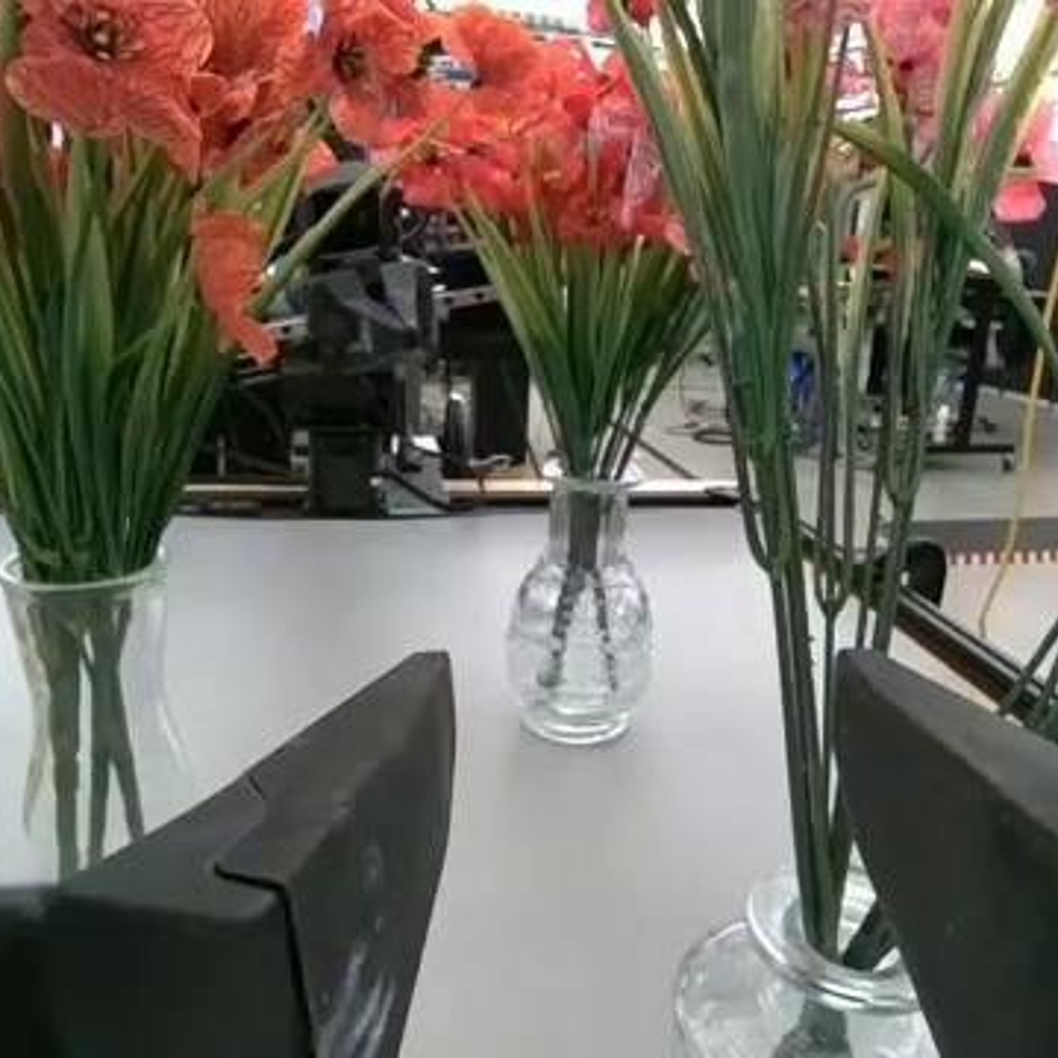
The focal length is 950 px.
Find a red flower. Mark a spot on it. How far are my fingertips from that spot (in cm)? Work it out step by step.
Where the fingertips would meet: at (636, 693), depth: about 10.9 cm
Red flower: at (227, 236), depth: about 21.7 cm
Ahead = object depth - fingertip depth = 21.7 - 10.9 = 10.8 cm
Right of the fingertips: about -8.3 cm
Down from the fingertips: about -8.6 cm
Total distance = sqrt(ahead^2 + right^2 + down^2) = sqrt(10.8^2 + (-8.3)^2 + (-8.6)^2) = 16.1 cm
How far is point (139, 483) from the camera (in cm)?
26.7
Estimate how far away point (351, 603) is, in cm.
60.4
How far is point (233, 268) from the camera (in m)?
0.220
